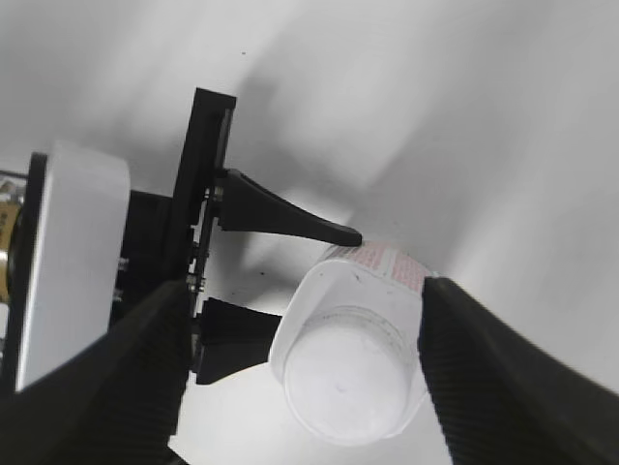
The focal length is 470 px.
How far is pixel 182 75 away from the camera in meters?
0.272

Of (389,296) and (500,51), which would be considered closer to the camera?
(389,296)

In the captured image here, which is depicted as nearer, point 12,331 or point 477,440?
point 477,440

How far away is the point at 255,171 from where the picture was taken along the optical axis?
269 millimetres

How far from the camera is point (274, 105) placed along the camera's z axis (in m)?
0.262

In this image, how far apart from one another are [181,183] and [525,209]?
16.7cm

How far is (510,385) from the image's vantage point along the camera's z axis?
74 mm

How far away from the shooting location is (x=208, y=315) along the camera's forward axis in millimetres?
230

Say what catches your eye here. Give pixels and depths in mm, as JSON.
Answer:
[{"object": "cap", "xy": [343, 383], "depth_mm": 141}]

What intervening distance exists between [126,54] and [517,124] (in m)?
0.219

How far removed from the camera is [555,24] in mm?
225

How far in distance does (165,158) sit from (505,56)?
0.629 feet

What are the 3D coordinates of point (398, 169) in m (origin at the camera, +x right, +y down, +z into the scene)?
(0.046, -0.024, 0.251)

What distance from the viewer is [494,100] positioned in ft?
0.774

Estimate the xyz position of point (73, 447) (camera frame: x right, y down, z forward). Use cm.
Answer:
(-3.1, 3.0, 6.2)

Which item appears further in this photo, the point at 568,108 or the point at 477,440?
the point at 568,108

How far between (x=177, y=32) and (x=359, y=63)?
4.15 inches

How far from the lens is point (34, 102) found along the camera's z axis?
0.297 m
